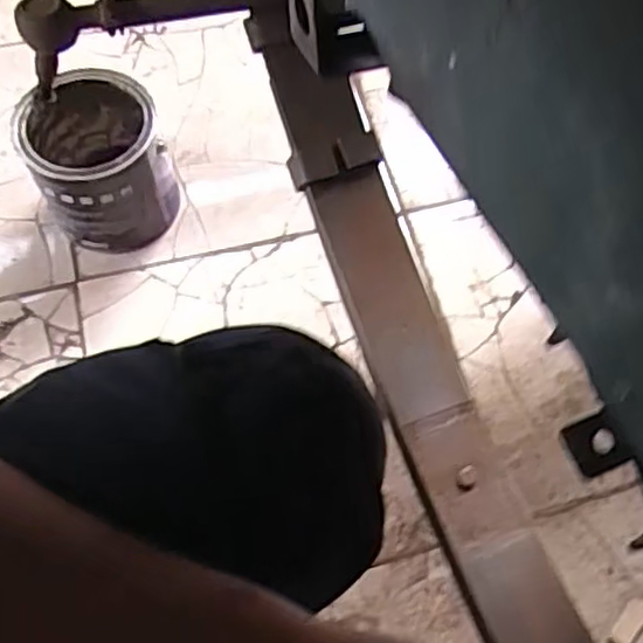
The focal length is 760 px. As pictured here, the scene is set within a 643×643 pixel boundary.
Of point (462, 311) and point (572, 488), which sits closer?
point (572, 488)

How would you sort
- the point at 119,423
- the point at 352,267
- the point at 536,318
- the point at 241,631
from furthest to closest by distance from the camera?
1. the point at 536,318
2. the point at 352,267
3. the point at 119,423
4. the point at 241,631

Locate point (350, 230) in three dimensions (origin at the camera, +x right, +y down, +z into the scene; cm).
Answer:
(2.4, -7.1, 59.0)

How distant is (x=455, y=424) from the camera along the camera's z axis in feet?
1.87

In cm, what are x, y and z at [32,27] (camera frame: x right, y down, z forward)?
(-20.0, -20.5, 54.4)

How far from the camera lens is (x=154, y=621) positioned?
9.10 inches

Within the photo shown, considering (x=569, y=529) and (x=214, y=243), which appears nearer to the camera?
(x=569, y=529)

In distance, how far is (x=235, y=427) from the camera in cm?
34.8

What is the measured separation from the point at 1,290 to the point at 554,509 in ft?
2.16

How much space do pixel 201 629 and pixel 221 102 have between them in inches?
34.42

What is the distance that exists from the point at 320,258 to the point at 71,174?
295 millimetres

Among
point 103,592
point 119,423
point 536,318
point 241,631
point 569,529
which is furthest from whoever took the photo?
point 536,318

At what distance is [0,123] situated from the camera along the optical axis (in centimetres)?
98.6

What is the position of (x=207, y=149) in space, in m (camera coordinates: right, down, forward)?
(-0.147, -0.227, 1.010)

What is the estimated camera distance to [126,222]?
2.849ft

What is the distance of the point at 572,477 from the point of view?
81.3 cm

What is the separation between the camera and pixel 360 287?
0.58 metres

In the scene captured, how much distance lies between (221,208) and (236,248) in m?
0.07

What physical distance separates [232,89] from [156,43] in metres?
0.13

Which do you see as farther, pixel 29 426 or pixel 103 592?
pixel 29 426

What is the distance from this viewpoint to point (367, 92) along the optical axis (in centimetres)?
100.4

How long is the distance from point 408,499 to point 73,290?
1.481 feet

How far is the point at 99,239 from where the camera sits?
3.010 ft
